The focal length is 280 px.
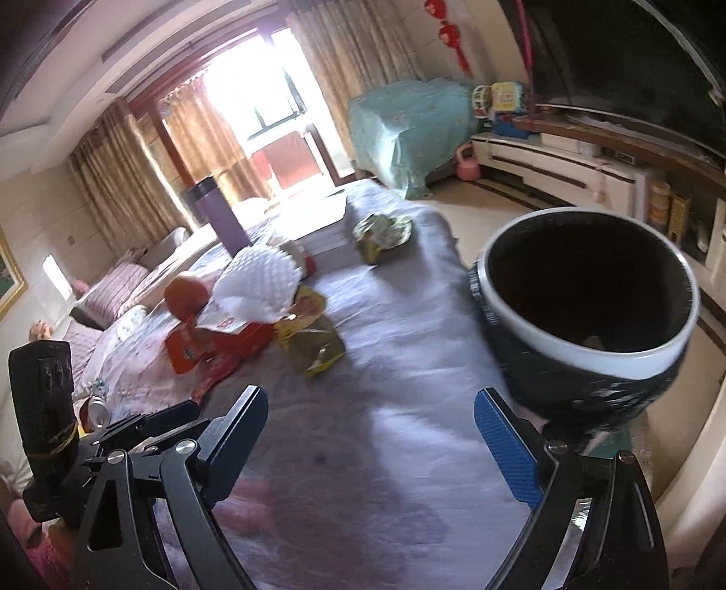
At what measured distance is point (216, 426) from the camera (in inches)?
3.05

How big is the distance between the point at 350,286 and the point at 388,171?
1.717 meters

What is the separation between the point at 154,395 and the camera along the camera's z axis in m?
0.282

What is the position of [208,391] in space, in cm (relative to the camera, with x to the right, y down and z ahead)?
(-16.3, 8.1, 24.5)

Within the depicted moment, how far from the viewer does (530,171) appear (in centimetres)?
104.9

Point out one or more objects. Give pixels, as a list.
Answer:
- sofa (118, 286)

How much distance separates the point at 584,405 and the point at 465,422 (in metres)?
0.076

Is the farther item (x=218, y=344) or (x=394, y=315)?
(x=218, y=344)

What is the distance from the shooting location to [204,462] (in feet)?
0.201

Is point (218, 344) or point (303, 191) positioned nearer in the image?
point (218, 344)

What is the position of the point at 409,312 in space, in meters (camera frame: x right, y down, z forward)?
(0.032, 0.000, 0.217)

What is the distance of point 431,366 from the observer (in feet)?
0.577

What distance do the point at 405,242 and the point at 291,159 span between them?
3424 mm

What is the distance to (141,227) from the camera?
1.829 metres

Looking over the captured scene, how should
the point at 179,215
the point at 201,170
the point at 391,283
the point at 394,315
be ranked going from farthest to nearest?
the point at 201,170 → the point at 179,215 → the point at 391,283 → the point at 394,315

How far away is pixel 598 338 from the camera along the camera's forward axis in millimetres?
224

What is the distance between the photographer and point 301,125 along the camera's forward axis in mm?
2797

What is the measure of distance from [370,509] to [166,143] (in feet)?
9.339
